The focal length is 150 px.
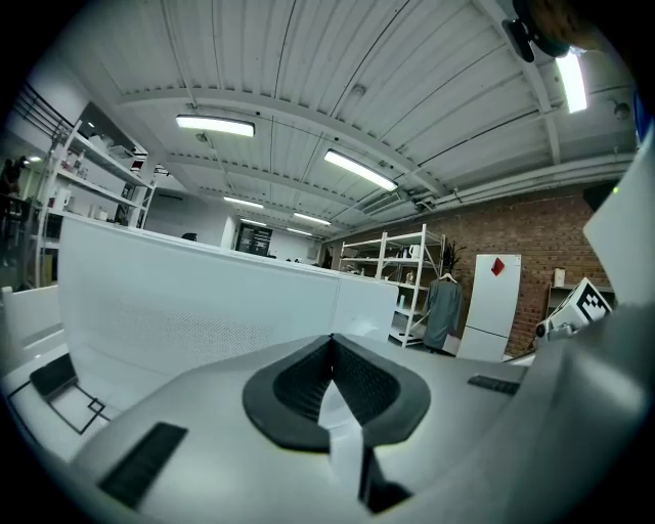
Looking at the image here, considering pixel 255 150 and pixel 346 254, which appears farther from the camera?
pixel 346 254

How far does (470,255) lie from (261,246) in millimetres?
4837

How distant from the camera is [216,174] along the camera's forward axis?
9.639 ft

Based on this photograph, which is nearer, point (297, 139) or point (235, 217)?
point (297, 139)

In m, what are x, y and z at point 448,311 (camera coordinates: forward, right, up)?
(1.753, 1.650, -0.706)

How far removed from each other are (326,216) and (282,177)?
5.889 feet

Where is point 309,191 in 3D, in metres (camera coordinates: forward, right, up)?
(3.439, -0.433, 1.600)

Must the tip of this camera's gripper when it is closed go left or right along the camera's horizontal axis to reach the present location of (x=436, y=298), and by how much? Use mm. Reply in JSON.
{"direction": "right", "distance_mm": 1559}

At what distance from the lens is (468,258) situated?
1.97m

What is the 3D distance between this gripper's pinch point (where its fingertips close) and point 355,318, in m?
0.07

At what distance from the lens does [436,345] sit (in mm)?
1781

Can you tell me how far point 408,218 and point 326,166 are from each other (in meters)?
2.16

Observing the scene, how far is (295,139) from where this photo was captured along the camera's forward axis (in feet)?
6.67

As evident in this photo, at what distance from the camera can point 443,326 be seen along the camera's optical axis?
5.796 feet

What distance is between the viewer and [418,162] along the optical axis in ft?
6.56

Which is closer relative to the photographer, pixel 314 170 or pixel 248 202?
pixel 314 170

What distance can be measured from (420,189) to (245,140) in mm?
3328

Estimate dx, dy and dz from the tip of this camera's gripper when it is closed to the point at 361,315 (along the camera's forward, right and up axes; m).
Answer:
(0.065, 0.032, -0.012)

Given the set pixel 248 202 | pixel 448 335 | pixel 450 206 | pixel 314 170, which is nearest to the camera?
pixel 448 335

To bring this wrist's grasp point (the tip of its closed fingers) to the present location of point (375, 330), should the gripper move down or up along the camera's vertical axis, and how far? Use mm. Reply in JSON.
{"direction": "down", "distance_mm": 30}

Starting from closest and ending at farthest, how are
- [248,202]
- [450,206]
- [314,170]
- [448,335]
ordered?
[448,335], [450,206], [314,170], [248,202]

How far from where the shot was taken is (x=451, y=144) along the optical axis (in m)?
1.44

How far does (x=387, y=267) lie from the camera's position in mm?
3463

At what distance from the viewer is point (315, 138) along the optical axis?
6.480ft

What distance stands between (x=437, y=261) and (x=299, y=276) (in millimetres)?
3056

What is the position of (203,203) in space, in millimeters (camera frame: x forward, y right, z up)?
(3641, -3629, 1660)

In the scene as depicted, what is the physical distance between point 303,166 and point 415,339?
3733 mm
